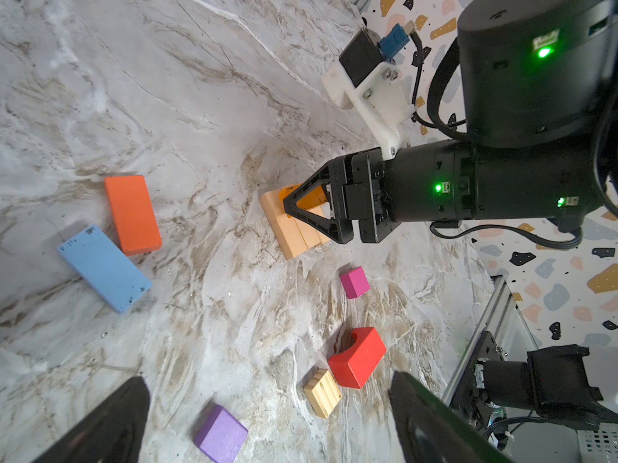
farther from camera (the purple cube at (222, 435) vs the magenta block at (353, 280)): magenta block
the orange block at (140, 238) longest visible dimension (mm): 62
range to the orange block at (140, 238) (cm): 21.1
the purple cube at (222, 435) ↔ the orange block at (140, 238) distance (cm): 15.7
